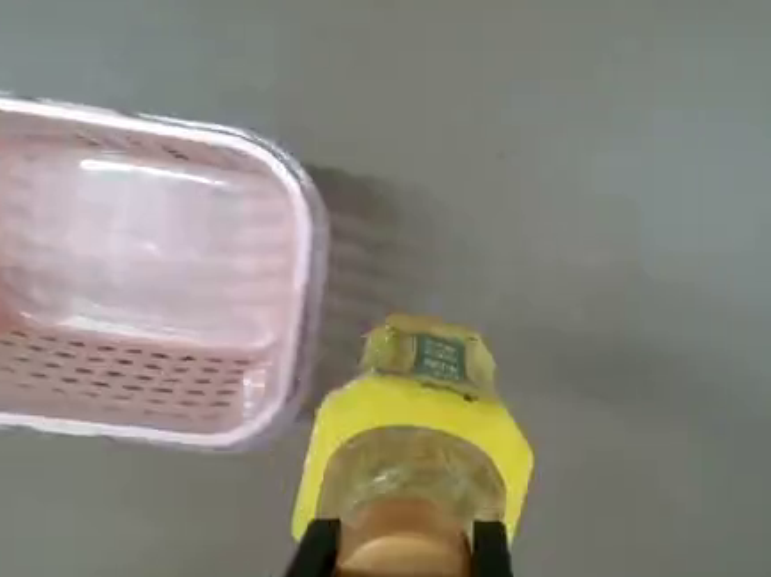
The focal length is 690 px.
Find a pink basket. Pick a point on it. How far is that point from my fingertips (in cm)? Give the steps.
Where the fingertips would meet: at (408, 556), depth ≈ 15.6 cm
Pink basket: at (93, 270), depth ≈ 56.5 cm
Ahead = object depth - fingertip depth = 56.5 - 15.6 = 40.9 cm
Right of the fingertips ≈ -28.2 cm
Down from the fingertips ≈ -10.2 cm
Straight-line distance = sqrt(ahead^2 + right^2 + down^2) = sqrt(40.9^2 + (-28.2)^2 + (-10.2)^2) = 50.7 cm
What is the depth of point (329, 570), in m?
0.135
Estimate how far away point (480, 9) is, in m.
0.565
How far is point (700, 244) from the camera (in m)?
0.628
